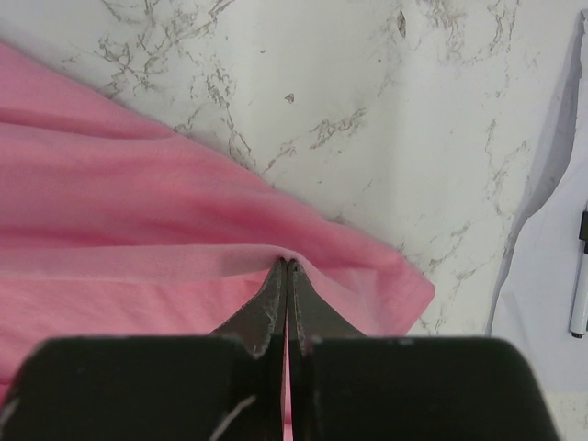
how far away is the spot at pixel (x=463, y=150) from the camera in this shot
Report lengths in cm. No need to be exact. 23cm.
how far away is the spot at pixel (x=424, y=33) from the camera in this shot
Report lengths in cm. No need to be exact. 21cm.
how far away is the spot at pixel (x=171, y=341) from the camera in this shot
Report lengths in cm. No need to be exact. 3cm.
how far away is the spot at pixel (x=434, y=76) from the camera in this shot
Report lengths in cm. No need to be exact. 22cm.
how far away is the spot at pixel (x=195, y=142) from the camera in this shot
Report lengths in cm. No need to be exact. 18cm.
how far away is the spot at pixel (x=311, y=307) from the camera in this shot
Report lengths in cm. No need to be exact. 10cm.
